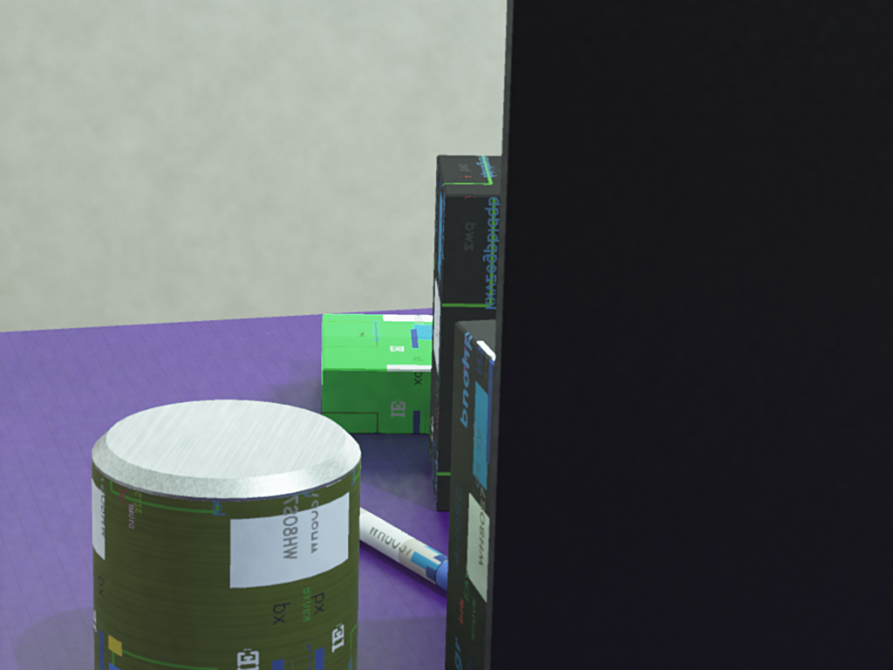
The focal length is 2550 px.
Question: How far would I have to move to get from the box @ (377,372) to the spot at (202,633) in a straight line in cm? Reply in plain English.
Answer: The Euclidean distance from the box @ (377,372) to the spot at (202,633) measures 36.6 cm.

Question: So how far away from us is the box @ (377,372) in this picture in cm? Reply in plain English.
Answer: The photo places the box @ (377,372) at a depth of 103.9 cm.

Question: How far is the spot at (467,333) from the spot at (419,421) in cm? Reply in plain English.
Answer: The actual distance between the spot at (467,333) and the spot at (419,421) is close to 28.7 cm.

Question: What's the range from the camera to the spot at (467,333) in cm? Reply in plain English.
Answer: The camera sees the spot at (467,333) at a depth of 76.2 cm.

Question: Please estimate how far the spot at (274,73) lies from the spot at (365,326). Give it in cm. Reply in plain English.
Answer: The distance of the spot at (274,73) from the spot at (365,326) is about 305.1 cm.

